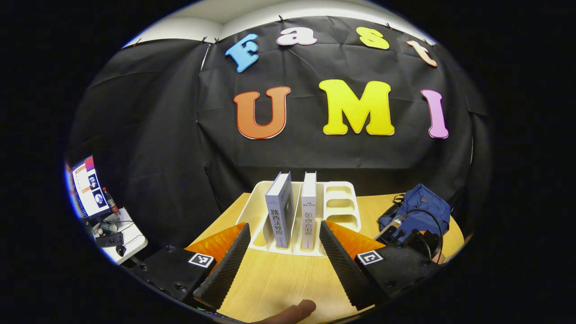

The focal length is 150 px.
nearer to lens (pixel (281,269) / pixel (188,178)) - pixel (281,269)
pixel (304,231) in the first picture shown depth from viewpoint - 34.0 centimeters
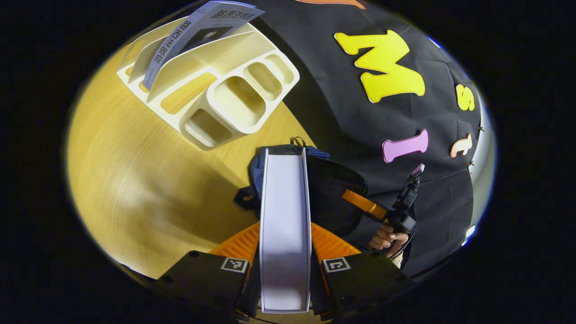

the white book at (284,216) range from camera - 10.8 centimeters
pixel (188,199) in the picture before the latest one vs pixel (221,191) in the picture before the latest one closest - pixel (188,199) in the picture before the latest one
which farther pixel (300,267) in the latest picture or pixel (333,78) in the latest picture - pixel (333,78) in the latest picture
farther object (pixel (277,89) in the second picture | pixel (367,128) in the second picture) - pixel (367,128) in the second picture
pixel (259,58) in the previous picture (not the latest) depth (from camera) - 51.7 centimeters
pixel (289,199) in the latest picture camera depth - 11.8 centimeters
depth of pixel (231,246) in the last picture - 8.7 centimeters
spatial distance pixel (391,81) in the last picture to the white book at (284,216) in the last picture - 56.3 centimeters
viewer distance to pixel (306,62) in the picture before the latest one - 48.4 centimeters
